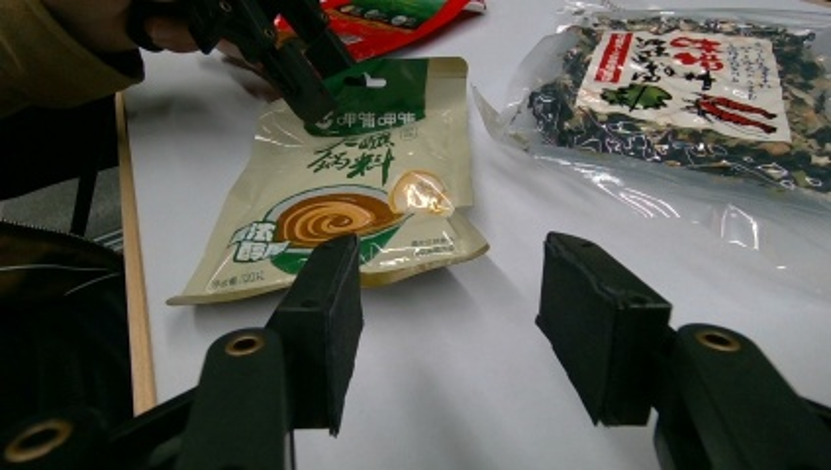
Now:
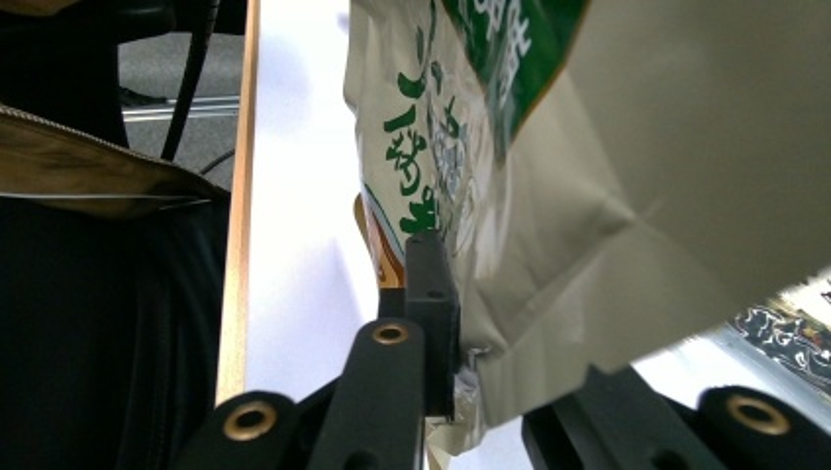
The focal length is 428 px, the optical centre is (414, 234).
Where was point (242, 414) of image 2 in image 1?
on the gripper
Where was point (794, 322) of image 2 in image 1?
[667, 134]
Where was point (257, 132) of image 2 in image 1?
[135, 164]
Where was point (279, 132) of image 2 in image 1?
[157, 158]
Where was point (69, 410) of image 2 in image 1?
out of view
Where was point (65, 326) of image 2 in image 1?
out of view
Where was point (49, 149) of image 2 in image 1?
out of view
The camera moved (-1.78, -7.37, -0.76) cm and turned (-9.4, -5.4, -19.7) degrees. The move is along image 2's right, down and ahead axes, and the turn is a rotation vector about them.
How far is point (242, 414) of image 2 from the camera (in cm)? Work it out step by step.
Match in image 1: it moves with the camera, so can't triangulate
Depth by eye: about 5.8 cm
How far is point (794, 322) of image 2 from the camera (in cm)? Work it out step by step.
Match in image 1: (667, 134)
Lens distortion: small
Corrected for the turn = (667, 134) rotated by (9.4, 5.4, 19.7) degrees = (769, 159)
Parallax in y = 159 - 322 = -163 px
Pixels from centre = 159 - 234 = -75 px
Depth = (focal length * move down - pixels from centre * move ahead) / parallax = (428 * (-7.37) - (-75) * (-0.76)) / (-163) = (-3154.36 - 57) / (-163) = -3211.36 / (-163) = 19.7 cm
